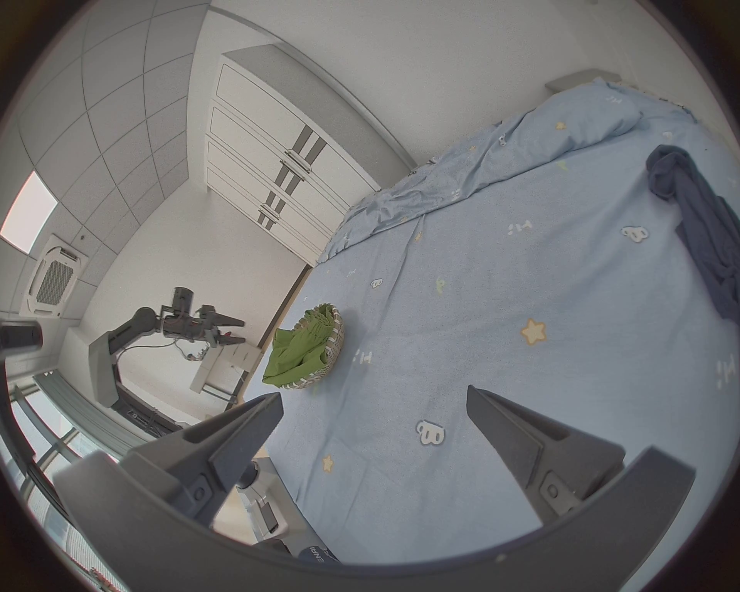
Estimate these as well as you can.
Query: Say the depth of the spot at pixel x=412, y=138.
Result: about 1.29 meters
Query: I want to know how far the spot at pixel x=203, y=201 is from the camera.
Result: about 2.51 meters
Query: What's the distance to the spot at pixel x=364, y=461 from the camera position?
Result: about 0.28 meters
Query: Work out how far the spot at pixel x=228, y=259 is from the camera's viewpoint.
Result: about 2.79 meters
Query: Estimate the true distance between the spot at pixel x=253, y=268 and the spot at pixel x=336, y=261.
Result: about 2.62 meters
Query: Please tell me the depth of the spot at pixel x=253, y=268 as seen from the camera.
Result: about 3.03 meters
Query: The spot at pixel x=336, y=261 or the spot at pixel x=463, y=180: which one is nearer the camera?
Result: the spot at pixel x=463, y=180
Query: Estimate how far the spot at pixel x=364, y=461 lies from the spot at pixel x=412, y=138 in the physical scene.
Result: about 1.85 meters
